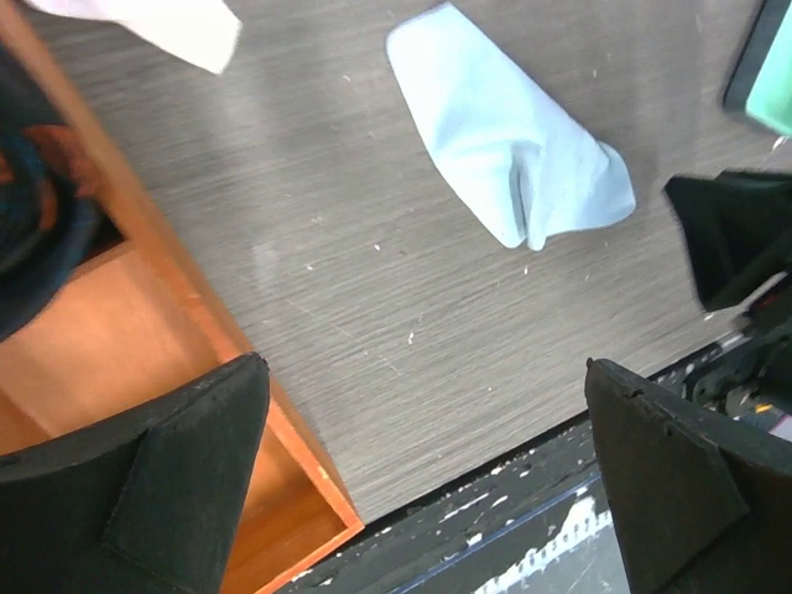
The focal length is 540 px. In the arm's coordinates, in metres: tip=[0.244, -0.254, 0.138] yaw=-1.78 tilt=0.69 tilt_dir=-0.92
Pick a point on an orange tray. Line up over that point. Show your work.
Orange tray: pixel (133, 309)
Spot straight below the gripper: (305, 255)
Error right in the picture ~ -0.074 m
Error up in the picture ~ -0.014 m
Picture right, in the arm's axes = (cos(yaw), sin(yaw)) = (cos(-1.78), sin(-1.78)) = (-0.208, -0.978)
Picture up, in the arm's axes = (-sin(yaw), cos(yaw)) = (0.978, -0.208)
Move = error right * picture right + error up * picture up = -0.074 * (-0.208, -0.978) + (-0.014) * (0.978, -0.208) = (0.002, 0.075) m
Target = tip + move = (0.244, -0.254) + (0.002, 0.075) = (0.246, -0.179) m
Distance to move = sqrt(0.002**2 + 0.075**2) = 0.075 m
Already lined up (within 0.02 m)? 0.075 >= 0.02, so no
